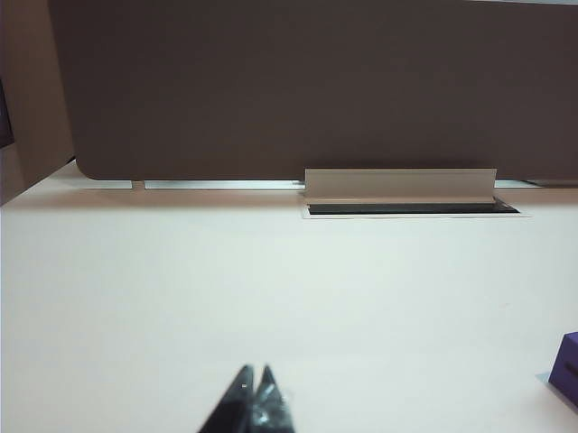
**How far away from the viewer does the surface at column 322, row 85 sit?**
Roughly 72.6 cm.

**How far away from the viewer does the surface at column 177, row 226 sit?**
Roughly 63.3 cm.

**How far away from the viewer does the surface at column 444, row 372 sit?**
Roughly 35.8 cm.

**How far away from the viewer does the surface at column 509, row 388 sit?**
Roughly 34.3 cm.

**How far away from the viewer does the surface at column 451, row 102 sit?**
Roughly 75.9 cm.

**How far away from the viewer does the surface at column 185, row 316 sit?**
Roughly 42.3 cm.

